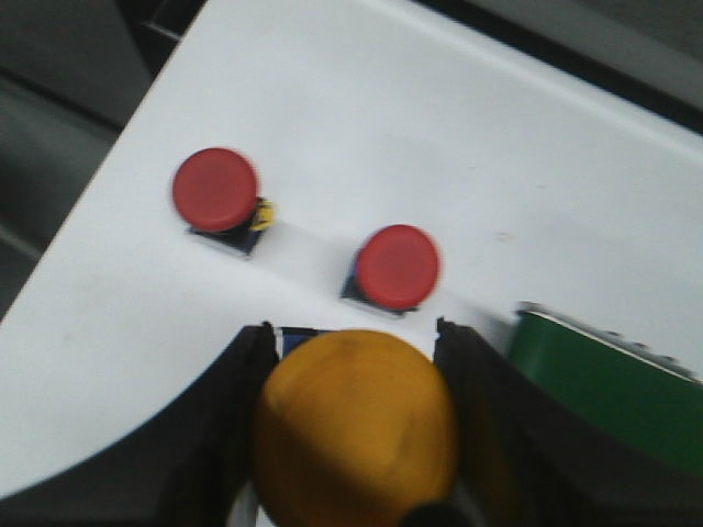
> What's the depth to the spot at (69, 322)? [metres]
~0.289 m
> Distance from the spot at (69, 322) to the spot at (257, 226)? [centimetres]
~11.4 cm
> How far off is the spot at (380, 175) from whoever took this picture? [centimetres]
~32.7 cm
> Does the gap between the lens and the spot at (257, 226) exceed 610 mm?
no
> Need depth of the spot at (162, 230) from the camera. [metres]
~0.305 m
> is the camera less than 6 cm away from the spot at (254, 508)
no
